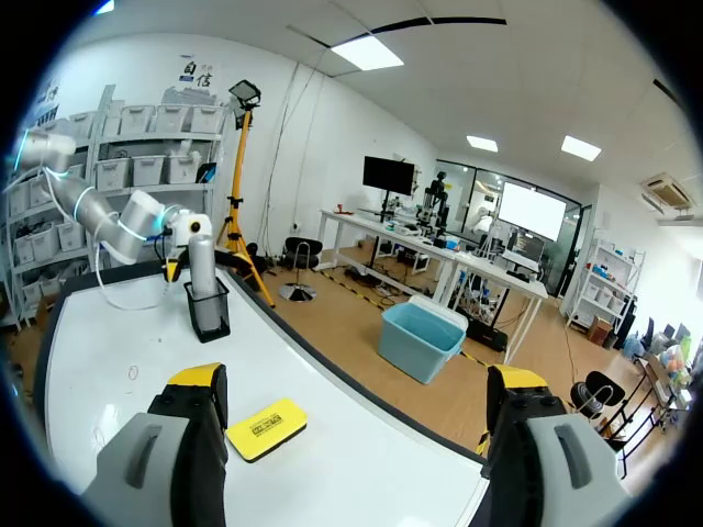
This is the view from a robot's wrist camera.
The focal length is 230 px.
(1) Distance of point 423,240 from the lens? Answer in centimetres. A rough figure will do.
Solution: approx. 196 centimetres
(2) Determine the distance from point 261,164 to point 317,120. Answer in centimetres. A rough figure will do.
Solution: approx. 101 centimetres
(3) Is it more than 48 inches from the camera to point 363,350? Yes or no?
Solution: yes
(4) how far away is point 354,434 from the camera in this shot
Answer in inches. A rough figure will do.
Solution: approx. 11 inches
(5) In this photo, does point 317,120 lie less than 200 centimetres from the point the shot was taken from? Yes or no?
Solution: no
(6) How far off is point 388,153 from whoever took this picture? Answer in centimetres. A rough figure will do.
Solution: approx. 386 centimetres
